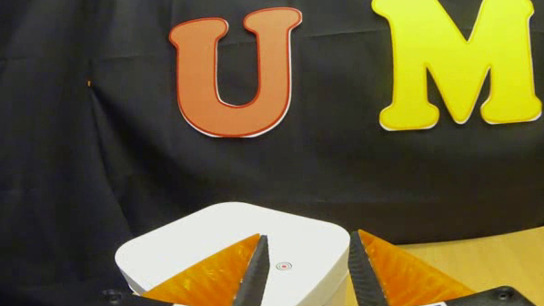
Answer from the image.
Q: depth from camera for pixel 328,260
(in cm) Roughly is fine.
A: Around 24 centimetres.
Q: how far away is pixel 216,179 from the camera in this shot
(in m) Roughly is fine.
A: It's 0.62 metres away.
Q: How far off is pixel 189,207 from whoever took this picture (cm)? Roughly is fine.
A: The depth is 69 centimetres.
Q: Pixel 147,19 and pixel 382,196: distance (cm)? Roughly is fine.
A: Straight line: 70 centimetres.
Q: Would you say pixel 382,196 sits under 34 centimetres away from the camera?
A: No.
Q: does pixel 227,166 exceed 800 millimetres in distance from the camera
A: No.
